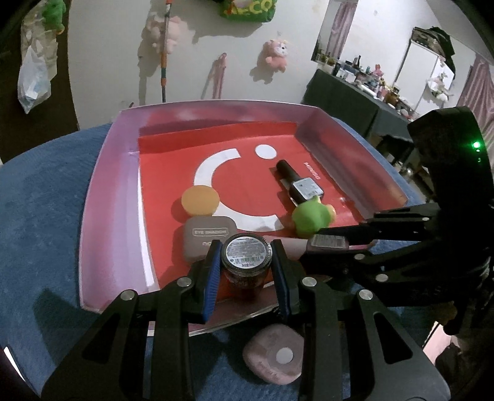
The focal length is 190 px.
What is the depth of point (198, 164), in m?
0.238
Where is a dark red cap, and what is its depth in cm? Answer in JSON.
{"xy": [246, 264], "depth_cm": 10.2}
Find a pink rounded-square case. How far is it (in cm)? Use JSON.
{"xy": [273, 355], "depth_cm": 9.7}
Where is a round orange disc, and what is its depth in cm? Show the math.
Pixel: (200, 202)
Endpoints: (180, 201), (220, 199)
Size in the image = √((220 - 180)² + (201 - 199)²) = 40 px
Actual size ≈ 3.9 cm
Depth = focal length · actual size / size in the image = 190 · 3.9 / 40 = 18.5 cm
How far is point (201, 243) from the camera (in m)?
0.147
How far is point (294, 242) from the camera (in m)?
0.145
